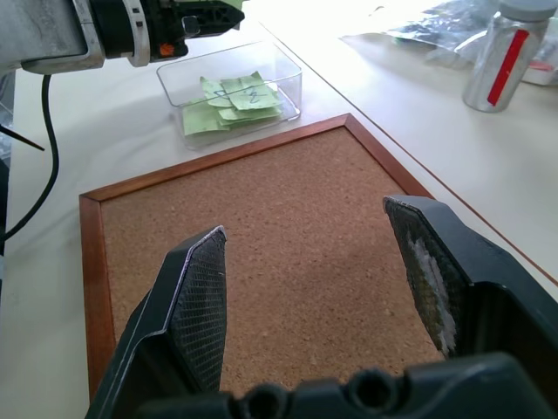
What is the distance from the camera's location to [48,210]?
0.321 meters

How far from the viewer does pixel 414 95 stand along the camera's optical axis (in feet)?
1.361

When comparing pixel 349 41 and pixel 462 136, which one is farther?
pixel 349 41

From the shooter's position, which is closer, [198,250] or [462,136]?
[198,250]

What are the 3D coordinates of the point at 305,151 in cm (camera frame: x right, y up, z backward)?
(3.2, 6.0, -35.7)

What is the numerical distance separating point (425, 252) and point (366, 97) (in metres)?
0.382

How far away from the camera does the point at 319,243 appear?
0.280 meters

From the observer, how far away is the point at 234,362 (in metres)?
0.221

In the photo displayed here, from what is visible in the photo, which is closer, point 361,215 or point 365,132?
point 361,215

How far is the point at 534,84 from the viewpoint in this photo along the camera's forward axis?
0.419 meters

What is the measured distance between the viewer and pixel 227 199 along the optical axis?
317 mm

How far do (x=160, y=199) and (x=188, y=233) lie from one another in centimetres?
5.0

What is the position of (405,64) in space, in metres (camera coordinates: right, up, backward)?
(0.179, 0.199, -0.468)

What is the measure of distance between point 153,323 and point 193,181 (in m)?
0.281

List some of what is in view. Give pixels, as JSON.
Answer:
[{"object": "transparent shallow plastic box", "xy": [229, 92]}]

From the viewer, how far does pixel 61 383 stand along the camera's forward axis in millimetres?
218

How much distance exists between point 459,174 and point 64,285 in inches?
14.02

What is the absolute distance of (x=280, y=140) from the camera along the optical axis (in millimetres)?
368
